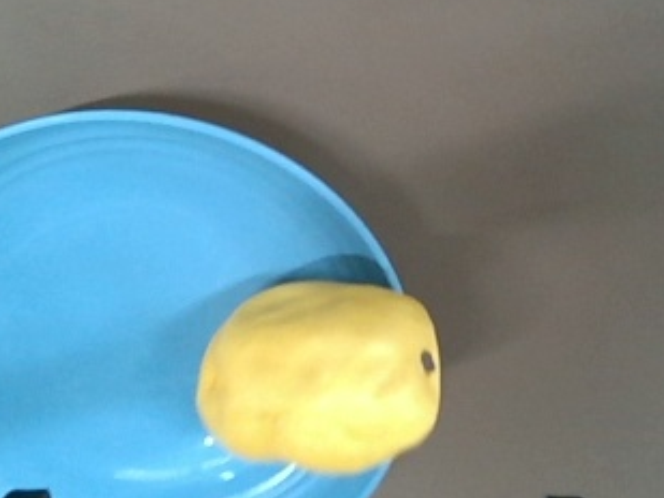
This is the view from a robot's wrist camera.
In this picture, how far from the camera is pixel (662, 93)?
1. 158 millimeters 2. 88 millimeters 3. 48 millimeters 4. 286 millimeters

4

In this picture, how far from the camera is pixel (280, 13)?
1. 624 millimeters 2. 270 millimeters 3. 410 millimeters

2

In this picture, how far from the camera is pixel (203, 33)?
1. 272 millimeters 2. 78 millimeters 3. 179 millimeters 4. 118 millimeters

1

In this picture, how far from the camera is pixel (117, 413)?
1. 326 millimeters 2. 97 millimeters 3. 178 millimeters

1

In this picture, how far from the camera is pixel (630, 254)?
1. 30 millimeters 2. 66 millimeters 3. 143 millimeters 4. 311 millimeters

4

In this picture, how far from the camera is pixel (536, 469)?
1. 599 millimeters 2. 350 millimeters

2

